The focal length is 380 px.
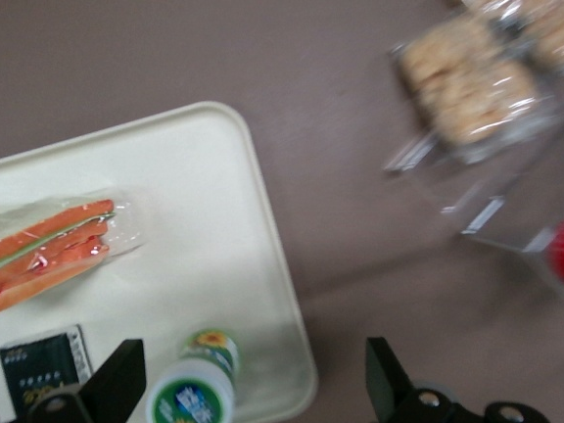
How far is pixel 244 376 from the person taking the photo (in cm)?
31.9

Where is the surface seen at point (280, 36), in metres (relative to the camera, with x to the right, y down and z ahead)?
(-0.001, -0.145, 0.312)

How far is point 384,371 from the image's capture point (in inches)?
4.40

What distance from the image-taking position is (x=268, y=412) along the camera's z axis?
318 mm

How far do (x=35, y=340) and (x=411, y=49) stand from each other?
1.233 feet

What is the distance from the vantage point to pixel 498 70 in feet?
0.867

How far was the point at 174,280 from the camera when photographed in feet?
1.038

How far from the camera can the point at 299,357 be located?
1.040 feet

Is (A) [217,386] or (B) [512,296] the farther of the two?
(B) [512,296]

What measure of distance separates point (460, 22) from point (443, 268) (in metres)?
0.196

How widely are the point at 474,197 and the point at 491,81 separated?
0.096 m

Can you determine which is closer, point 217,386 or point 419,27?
point 217,386

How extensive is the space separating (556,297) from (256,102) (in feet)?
0.998

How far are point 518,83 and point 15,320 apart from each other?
0.436 meters

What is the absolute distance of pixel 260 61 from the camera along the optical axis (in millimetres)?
312

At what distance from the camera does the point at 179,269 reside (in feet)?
1.037

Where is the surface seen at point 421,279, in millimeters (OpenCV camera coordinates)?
(118, 58, 318)

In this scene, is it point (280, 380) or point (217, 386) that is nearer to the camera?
point (217, 386)

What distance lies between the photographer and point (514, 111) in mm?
257

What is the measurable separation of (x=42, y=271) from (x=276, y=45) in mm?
246

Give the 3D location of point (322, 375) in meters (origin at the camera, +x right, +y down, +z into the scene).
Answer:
(0.035, 0.140, 0.321)
